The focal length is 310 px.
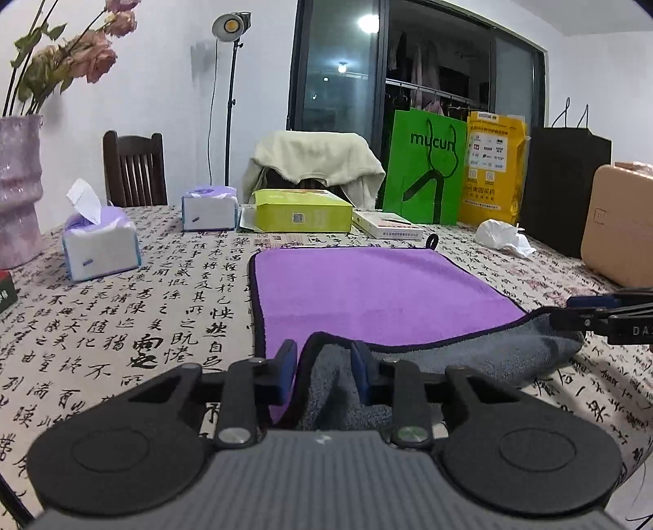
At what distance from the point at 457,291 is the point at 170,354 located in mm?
300

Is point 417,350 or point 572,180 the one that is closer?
point 417,350

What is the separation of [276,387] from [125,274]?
1.058ft

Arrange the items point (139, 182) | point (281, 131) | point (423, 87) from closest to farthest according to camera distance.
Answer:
1. point (139, 182)
2. point (281, 131)
3. point (423, 87)

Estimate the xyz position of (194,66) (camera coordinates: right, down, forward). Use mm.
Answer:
(-768, -1209, 1367)

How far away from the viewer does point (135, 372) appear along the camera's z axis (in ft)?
0.57

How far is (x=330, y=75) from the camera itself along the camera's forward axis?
72.98 inches

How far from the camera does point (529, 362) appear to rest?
0.598 feet

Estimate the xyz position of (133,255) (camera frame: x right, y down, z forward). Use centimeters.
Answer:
(-23.7, -2.1, 32.4)

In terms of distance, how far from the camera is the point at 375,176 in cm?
147.1

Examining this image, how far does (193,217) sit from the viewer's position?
0.49 m

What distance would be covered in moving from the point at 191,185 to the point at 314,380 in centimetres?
172.5

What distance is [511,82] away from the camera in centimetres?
198.0

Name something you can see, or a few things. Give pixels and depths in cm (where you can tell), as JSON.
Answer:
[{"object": "yellow bag", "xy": [494, 171], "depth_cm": 65.6}, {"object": "green box", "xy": [302, 212], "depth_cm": 51.4}, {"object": "purple towel", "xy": [376, 294], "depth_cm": 31.1}, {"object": "crumpled white bag", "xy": [504, 237], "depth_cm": 52.4}, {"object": "green bag", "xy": [425, 167], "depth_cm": 64.6}, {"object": "vase", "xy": [18, 188]}]

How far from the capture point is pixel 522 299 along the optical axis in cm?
33.2

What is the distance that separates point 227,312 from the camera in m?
0.27

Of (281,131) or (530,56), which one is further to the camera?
(530,56)

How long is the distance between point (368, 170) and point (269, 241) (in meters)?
1.11
